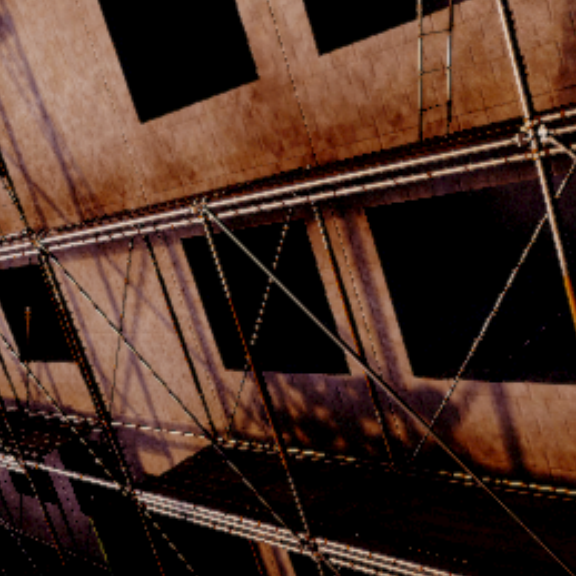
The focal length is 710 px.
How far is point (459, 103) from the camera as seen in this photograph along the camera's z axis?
6.83 meters

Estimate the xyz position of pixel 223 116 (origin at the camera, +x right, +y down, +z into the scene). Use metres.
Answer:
(-0.79, -2.29, 9.63)

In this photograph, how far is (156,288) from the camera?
1250 centimetres

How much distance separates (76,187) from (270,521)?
7.03m

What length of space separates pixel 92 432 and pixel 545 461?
1137cm

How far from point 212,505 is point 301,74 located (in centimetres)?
582

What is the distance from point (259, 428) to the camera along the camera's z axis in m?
11.8

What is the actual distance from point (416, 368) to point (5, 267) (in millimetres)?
11117

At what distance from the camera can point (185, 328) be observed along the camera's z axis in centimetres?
1229

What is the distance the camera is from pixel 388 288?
336 inches

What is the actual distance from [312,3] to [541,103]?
10.2ft

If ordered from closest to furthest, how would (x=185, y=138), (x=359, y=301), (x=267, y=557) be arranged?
(x=359, y=301) → (x=185, y=138) → (x=267, y=557)

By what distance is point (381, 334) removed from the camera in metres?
8.90

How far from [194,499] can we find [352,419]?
2483mm

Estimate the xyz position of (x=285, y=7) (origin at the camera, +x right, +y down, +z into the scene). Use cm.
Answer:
(1, -322, 810)

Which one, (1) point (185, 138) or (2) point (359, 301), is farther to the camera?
(1) point (185, 138)

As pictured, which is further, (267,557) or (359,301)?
(267,557)

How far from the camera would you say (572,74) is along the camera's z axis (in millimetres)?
5832

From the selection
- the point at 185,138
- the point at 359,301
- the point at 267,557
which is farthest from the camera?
the point at 267,557

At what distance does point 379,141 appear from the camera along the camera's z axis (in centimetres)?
779

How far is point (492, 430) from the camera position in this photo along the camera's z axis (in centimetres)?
809

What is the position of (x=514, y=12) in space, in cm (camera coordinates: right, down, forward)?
(206, -251, 603)
